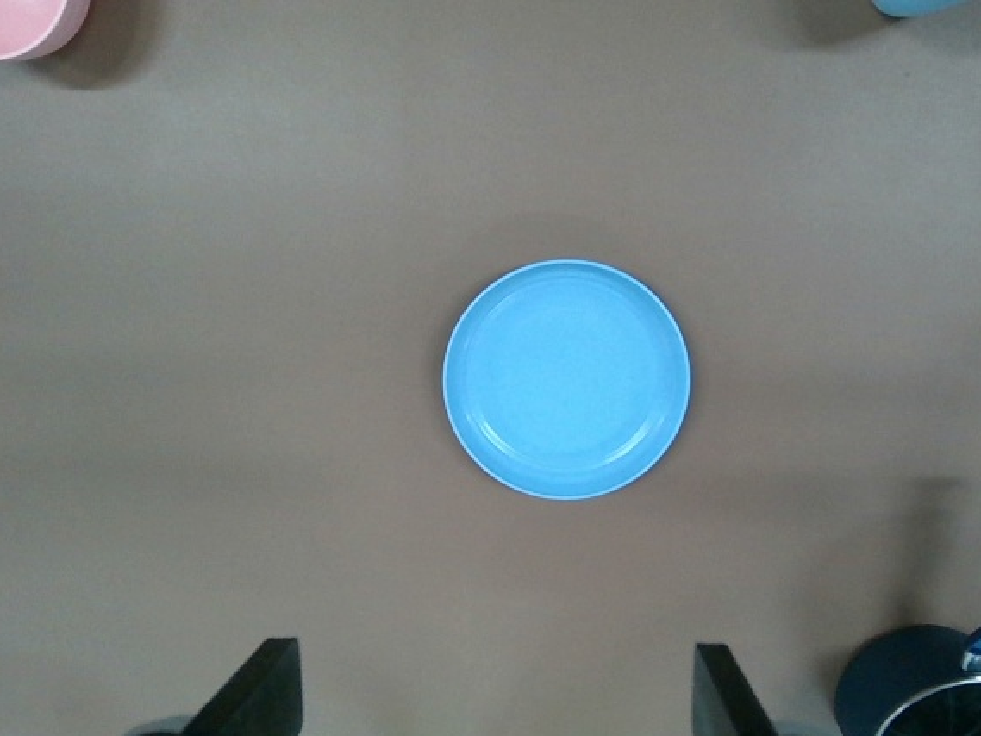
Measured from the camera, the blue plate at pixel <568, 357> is 548 mm away.
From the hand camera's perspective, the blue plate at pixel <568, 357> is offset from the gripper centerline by 63 mm up.
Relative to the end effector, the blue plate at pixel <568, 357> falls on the right.
